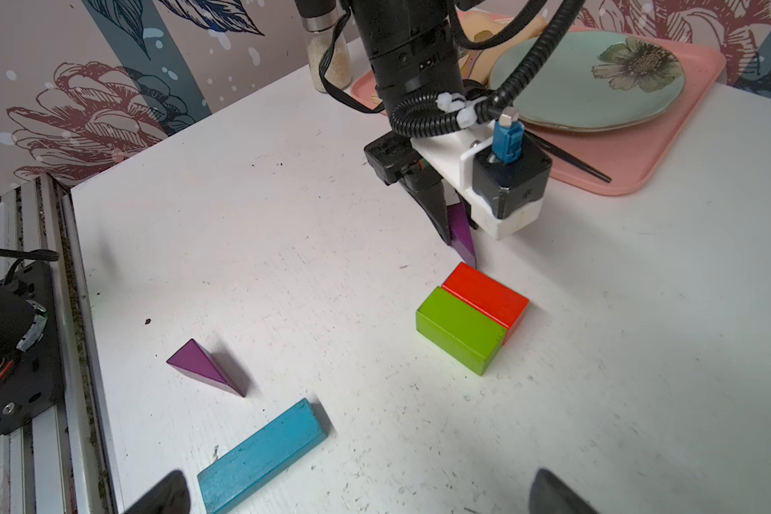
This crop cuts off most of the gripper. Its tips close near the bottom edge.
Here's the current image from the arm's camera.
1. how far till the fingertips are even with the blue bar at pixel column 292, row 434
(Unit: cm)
11.4 centimeters
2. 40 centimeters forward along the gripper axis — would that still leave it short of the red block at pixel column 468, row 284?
No
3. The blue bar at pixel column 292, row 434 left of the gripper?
Yes
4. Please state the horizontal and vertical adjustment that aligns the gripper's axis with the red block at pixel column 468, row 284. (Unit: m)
Right 0.084 meters and down 0.027 meters
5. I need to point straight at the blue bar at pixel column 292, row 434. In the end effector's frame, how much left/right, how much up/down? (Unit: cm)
Left 4.9 centimeters and down 10.7 centimeters
